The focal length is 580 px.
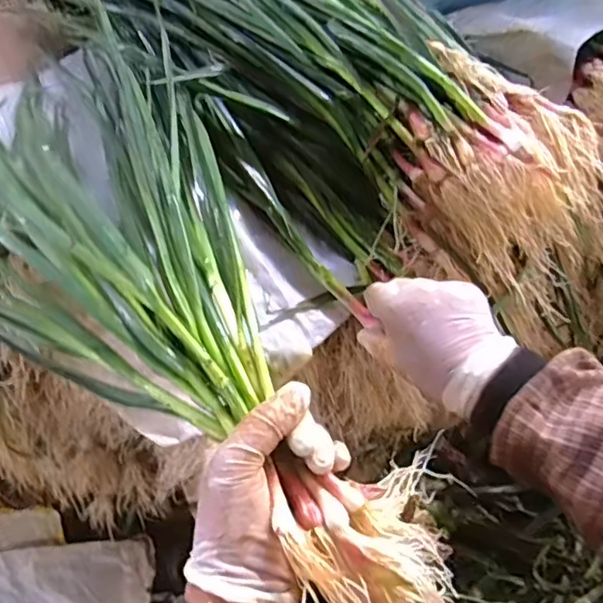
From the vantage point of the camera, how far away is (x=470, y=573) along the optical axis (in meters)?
0.663

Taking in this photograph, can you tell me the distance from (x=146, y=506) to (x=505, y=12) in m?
0.661

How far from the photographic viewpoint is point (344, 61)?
529mm

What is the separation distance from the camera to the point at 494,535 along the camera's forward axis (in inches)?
26.63

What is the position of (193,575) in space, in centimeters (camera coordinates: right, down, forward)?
(-5.9, 14.9, 32.0)

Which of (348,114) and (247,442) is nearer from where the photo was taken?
(247,442)

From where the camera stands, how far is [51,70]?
26.37 inches

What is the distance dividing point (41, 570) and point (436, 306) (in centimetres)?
56.2

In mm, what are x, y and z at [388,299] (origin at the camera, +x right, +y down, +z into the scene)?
(67, -1, 446)

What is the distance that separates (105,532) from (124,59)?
52.0 cm

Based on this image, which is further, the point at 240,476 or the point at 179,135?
the point at 179,135

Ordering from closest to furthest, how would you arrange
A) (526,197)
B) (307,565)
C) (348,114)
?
1. (307,565)
2. (526,197)
3. (348,114)

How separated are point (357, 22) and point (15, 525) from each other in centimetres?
64.7

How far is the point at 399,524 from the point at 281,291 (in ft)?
0.779

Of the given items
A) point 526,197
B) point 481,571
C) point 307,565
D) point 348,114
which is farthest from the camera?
point 481,571

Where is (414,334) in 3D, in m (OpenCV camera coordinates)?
(0.083, 0.024, 0.428)

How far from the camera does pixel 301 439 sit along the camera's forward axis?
32.9cm

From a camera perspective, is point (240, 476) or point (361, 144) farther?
point (361, 144)

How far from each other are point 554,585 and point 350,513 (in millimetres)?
434

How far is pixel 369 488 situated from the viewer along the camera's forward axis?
0.353m

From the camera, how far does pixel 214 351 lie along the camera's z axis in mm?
374

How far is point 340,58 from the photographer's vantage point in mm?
531

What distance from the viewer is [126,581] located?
2.281 feet
